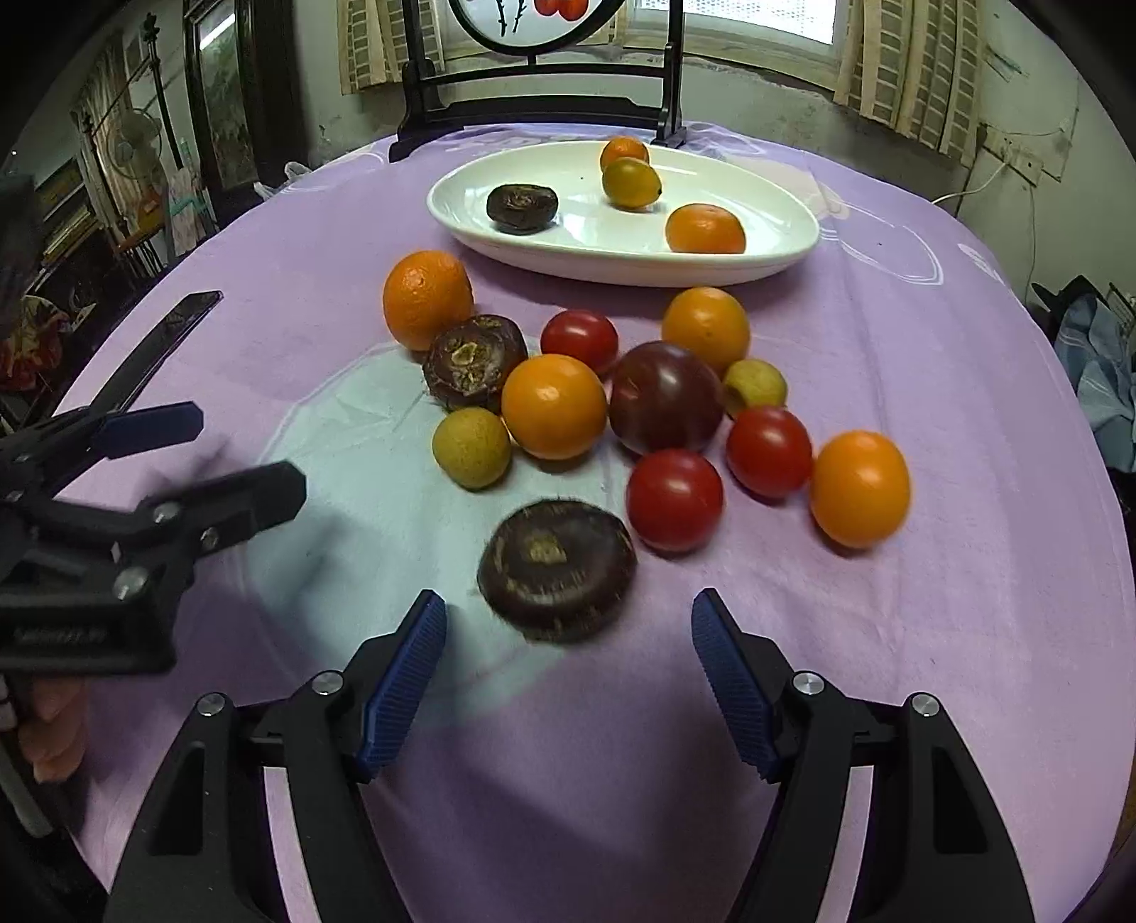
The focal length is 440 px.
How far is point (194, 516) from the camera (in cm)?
7.4
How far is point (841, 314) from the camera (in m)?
0.202
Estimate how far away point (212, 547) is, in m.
0.078
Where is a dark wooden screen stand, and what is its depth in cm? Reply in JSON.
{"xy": [540, 107], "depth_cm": 38.9}
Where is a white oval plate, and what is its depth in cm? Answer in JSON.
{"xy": [782, 263], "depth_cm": 17.9}
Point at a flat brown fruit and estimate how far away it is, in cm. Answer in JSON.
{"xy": [558, 579], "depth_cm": 10.8}
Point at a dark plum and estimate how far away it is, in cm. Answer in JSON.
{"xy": [666, 398], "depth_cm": 12.7}
